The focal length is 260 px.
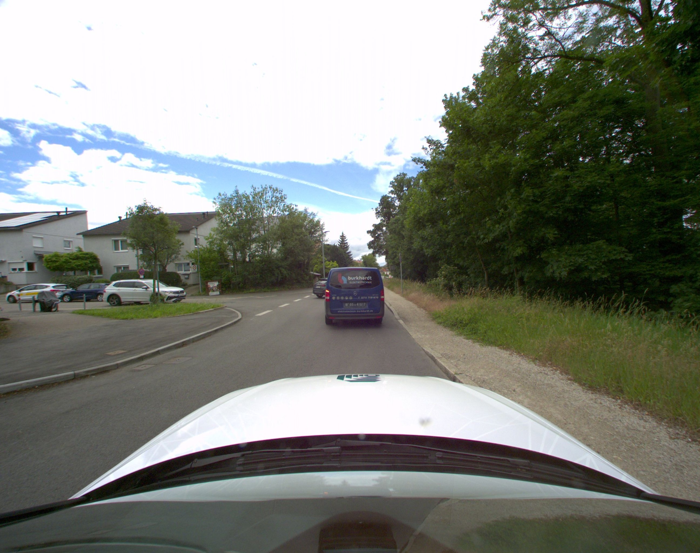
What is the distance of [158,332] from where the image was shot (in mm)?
7172

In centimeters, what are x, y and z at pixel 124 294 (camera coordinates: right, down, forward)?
(-1453, 120, 1650)

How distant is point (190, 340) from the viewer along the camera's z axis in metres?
6.35

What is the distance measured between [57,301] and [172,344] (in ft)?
48.3

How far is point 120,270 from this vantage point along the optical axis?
25.6 metres

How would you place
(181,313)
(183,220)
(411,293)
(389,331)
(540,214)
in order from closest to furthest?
(389,331), (540,214), (181,313), (411,293), (183,220)

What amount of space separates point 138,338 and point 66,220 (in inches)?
1558

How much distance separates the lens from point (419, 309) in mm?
11037

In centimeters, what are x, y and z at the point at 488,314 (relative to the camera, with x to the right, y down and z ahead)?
(336, 99, 658)

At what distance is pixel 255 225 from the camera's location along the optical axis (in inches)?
982

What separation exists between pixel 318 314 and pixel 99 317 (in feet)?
30.8

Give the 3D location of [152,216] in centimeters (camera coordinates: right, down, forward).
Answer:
(-1056, -300, 1366)

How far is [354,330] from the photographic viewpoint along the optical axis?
24.9 feet

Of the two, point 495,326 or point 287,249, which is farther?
point 287,249

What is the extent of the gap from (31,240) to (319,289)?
33.9m

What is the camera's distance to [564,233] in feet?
30.9

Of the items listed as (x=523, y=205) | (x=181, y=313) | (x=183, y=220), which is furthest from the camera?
(x=183, y=220)

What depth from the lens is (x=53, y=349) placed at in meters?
5.57

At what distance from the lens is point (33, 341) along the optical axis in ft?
21.0

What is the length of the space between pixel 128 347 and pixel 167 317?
519cm

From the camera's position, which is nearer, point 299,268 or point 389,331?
point 389,331

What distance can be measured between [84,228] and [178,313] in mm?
36316

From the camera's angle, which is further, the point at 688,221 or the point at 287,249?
the point at 287,249
